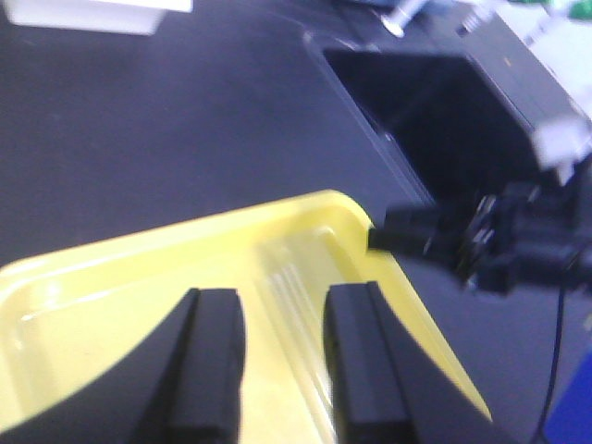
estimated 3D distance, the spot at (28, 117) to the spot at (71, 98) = 4.3 centimetres
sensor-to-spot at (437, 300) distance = 49.5 centimetres
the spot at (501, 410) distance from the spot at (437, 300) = 11.8 centimetres
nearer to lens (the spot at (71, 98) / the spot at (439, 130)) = the spot at (71, 98)
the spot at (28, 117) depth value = 35.5 centimetres
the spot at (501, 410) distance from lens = 45.4 centimetres
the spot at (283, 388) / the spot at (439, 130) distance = 85.3 centimetres
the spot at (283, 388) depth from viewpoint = 34.5 centimetres
